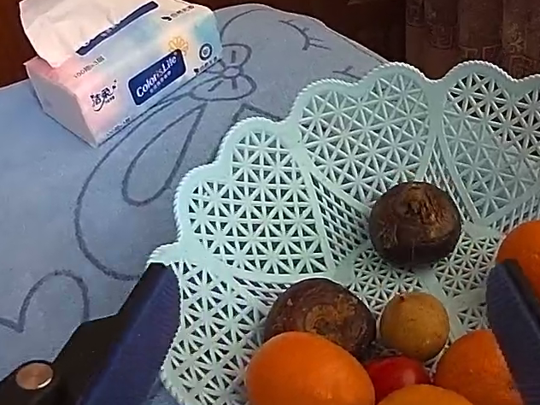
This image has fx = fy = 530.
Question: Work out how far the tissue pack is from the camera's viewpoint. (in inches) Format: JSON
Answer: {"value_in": 13.2}

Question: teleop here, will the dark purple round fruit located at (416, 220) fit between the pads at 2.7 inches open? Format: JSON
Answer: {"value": true}

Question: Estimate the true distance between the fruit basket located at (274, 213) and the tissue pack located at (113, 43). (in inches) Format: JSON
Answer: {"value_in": 7.4}

